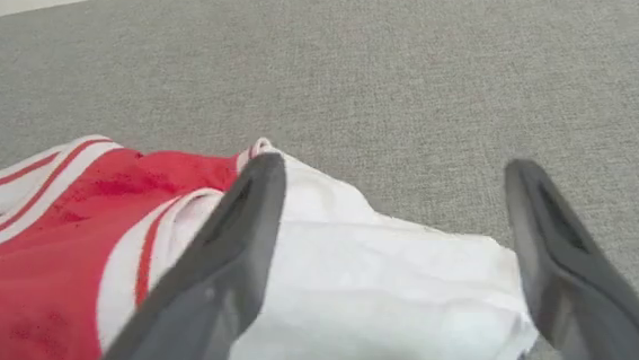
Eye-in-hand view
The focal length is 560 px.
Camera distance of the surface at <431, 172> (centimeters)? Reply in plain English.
Roughly 22.0 cm from the viewpoint.
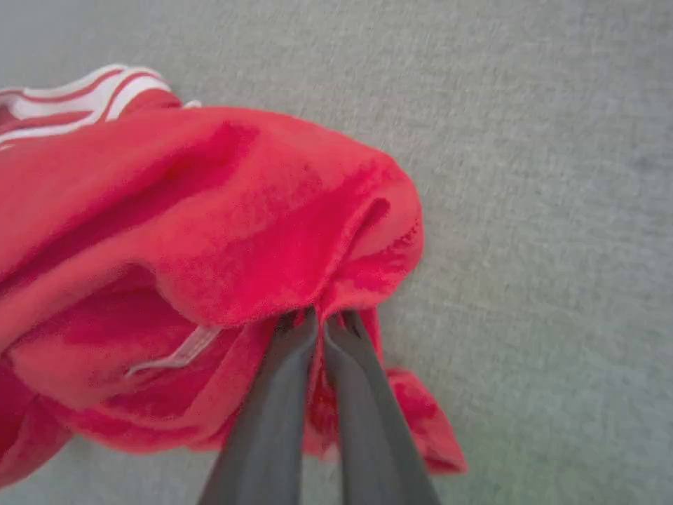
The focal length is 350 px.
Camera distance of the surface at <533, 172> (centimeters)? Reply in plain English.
Roughly 11.6 cm from the viewpoint.
